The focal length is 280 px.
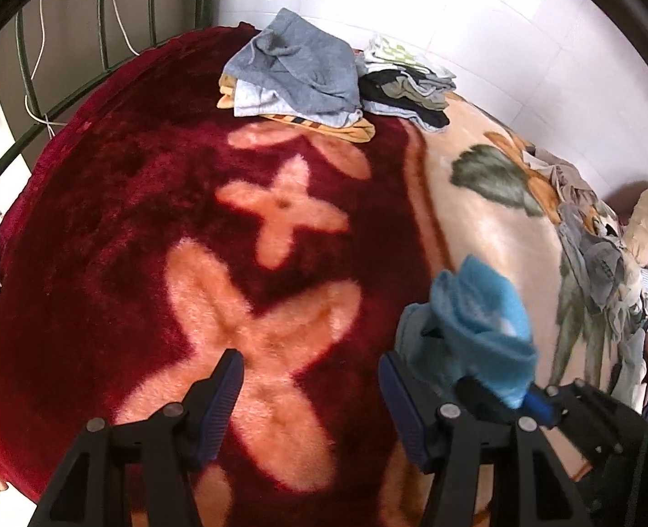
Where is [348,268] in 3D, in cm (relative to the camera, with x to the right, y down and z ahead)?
(1.8, 0.4, 19.9)

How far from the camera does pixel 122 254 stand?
0.15 meters

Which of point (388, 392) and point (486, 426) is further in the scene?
point (388, 392)

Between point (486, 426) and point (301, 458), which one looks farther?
point (301, 458)

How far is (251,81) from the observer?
213mm

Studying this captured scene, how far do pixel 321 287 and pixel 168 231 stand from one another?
0.11 m

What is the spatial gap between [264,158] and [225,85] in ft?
0.38

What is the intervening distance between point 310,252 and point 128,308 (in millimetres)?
129

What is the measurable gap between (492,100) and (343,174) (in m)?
0.68

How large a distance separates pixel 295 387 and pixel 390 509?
0.11 m

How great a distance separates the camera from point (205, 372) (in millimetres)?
142

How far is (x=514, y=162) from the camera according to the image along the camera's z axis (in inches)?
15.82

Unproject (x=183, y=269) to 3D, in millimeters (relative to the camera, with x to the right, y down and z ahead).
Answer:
(-89, 3, 162)

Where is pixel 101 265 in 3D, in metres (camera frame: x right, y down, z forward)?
(-0.142, -0.002, 0.136)

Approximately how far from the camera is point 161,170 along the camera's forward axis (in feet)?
0.61

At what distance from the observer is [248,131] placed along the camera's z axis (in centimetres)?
24.0

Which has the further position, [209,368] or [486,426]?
[209,368]

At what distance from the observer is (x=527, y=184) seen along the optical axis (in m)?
0.36

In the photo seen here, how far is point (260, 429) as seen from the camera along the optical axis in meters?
0.14

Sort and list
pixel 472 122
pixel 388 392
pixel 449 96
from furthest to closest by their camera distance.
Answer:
pixel 449 96, pixel 472 122, pixel 388 392

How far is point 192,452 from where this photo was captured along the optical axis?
0.187 ft

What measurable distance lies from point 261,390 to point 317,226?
12.3 centimetres

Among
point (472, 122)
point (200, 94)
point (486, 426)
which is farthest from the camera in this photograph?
point (472, 122)
